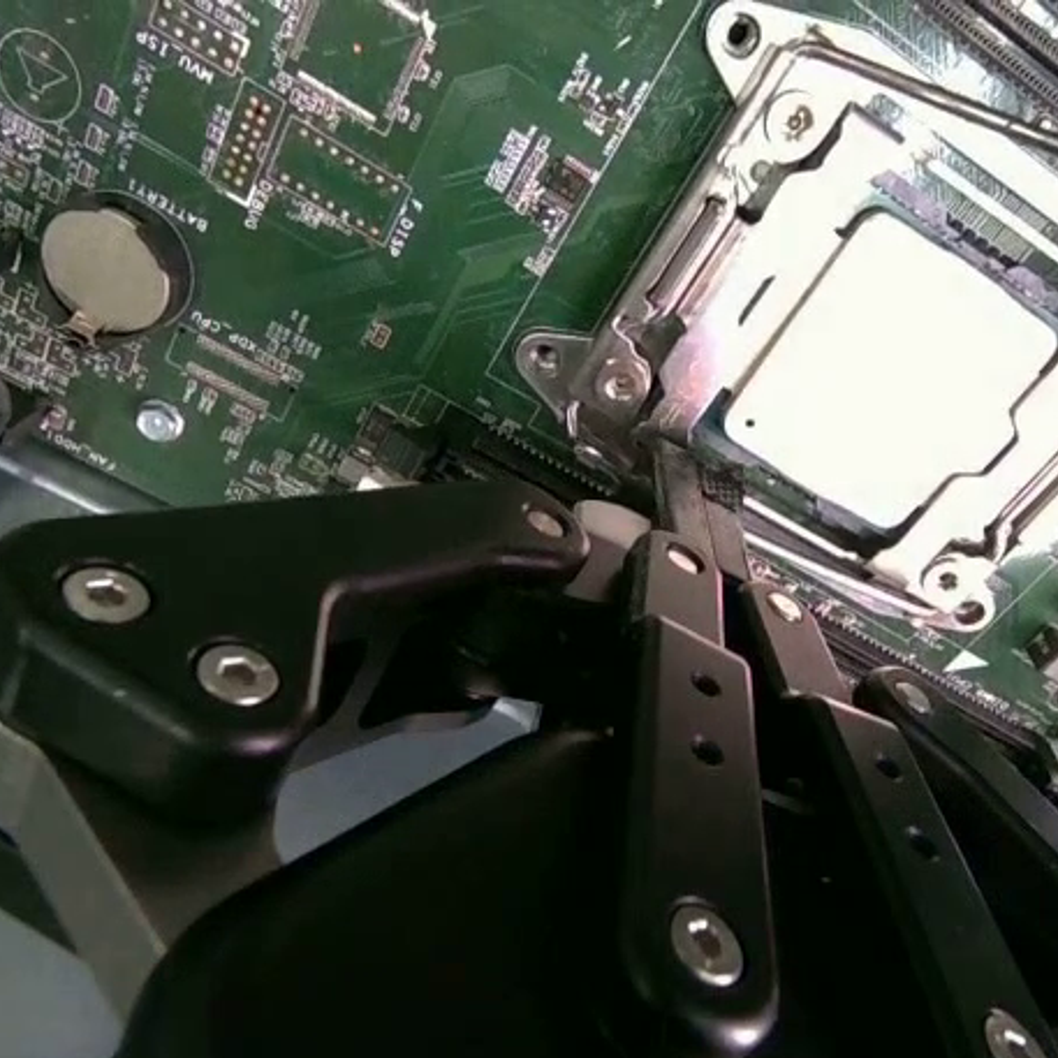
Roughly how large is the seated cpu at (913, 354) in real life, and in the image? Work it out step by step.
Actual size ≈ 4.2 cm
Edges: (817, 495), (974, 268)
Apparent size = √((974 − 817)² + (495 − 268)²) = 276 px
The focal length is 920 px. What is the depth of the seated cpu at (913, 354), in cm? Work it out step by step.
Depth = focal length × actual size ÷ apparent size = 920 × 4.2 ÷ 276 = 14.0 cm
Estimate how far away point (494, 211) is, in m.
0.142
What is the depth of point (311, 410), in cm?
16.0
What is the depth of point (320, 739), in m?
0.091
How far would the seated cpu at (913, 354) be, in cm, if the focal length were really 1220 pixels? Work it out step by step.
Depth = focal length × actual size ÷ apparent size = 1220 × 4.2 ÷ 276 = 18.6 cm
